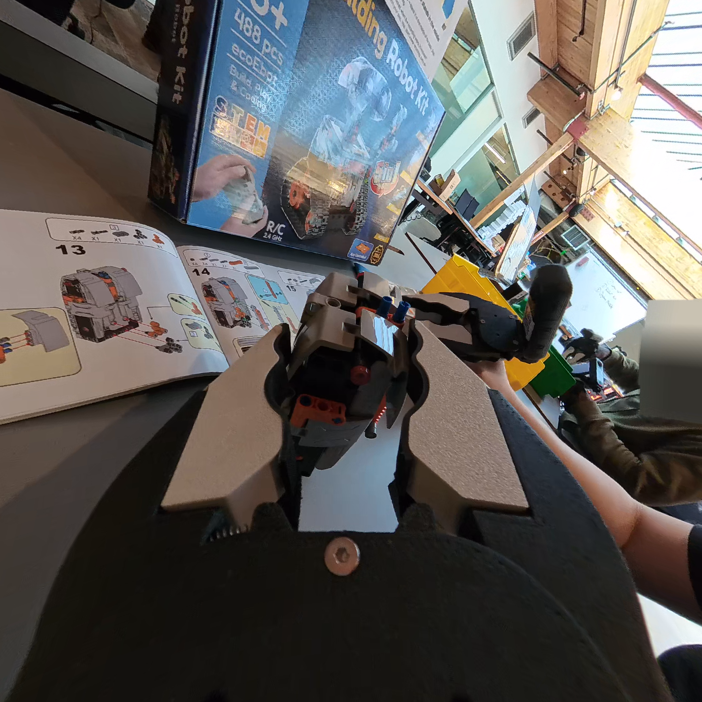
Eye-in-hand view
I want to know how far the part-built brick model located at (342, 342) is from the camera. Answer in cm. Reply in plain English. The range from the camera to the part-built brick model located at (342, 342) is 11.3 cm.
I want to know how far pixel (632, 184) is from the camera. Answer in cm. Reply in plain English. The range from the camera to pixel (632, 184) is 485.0 cm.
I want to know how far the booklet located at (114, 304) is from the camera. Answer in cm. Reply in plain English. The range from the camera to the booklet located at (114, 304) is 16.7 cm.
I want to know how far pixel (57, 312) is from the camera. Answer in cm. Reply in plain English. The range from the camera to pixel (57, 312) is 15.0 cm.
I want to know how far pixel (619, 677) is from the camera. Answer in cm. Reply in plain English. The range from the camera to pixel (619, 677) is 4.1 cm.
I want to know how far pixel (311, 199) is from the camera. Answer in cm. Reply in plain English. The range from the camera to pixel (311, 199) is 30.6 cm.
